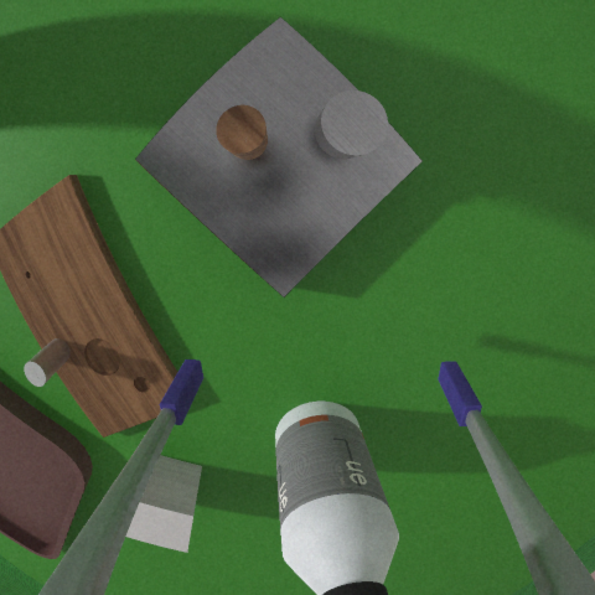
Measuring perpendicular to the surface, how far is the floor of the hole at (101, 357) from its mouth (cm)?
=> Approx. 0.3 centimeters.
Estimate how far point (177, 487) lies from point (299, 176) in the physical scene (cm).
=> Approx. 20.2 centimeters.
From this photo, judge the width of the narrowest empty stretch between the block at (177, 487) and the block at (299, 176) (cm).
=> Approx. 14.4 centimeters.
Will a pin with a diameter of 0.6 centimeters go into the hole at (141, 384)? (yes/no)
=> Yes.
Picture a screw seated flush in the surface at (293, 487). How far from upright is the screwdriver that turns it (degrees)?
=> Approx. 90°.
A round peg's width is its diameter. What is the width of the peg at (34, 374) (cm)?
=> Approx. 1.5 centimeters.
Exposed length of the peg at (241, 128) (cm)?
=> Approx. 3.6 centimeters.
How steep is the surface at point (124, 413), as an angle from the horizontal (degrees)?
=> Approx. 0°.
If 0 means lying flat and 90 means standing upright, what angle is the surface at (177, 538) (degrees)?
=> Approx. 0°.
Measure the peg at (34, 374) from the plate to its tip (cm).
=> Approx. 3.1 centimeters.
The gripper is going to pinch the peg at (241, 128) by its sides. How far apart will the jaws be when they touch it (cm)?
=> Approx. 1.8 centimeters.
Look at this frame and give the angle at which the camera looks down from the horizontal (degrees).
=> Approx. 72°.
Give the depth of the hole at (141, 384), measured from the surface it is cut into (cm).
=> Approx. 0.4 centimeters.
